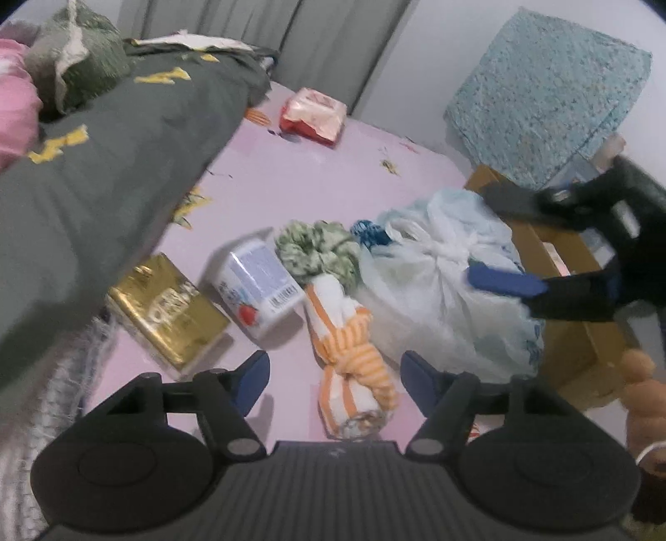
Camera distance of the grey blanket at (116, 166)?
[1] 425 millimetres
[2] 612 millimetres
[3] 205 millimetres
[4] 296 millimetres
-> 3
What depth does the camera see the white carton at (259, 286) at?
[1] 146 millimetres
[2] 287 millimetres
[3] 204 millimetres
[4] 104 millimetres
-> 3
What distance separates the knotted orange-striped towel roll at (353, 366) from the camera?
[1] 47 millimetres
[2] 210 millimetres
[3] 442 millimetres
[4] 100 millimetres
-> 2
Does the green scrunchie at (316, 249) fall at a range of less than 700 millimetres from the camera?
[1] No
[2] Yes
-> 2
Give me the direct distance from the tied plastic bag at (441, 291) to the gold packet at (166, 312).
[1] 208 millimetres
[2] 344 millimetres
-> 1
Find the distance between the white carton at (259, 286) and the grey blanket at (116, 166).
[1] 89 millimetres
[2] 173 millimetres
-> 2
Distance from camera to the pink bedsheet at (316, 174) minus distance to the gold packet at (166, 312): what is it?
[1] 152 millimetres
[2] 256 millimetres
[3] 431 millimetres
[4] 727 millimetres
-> 2
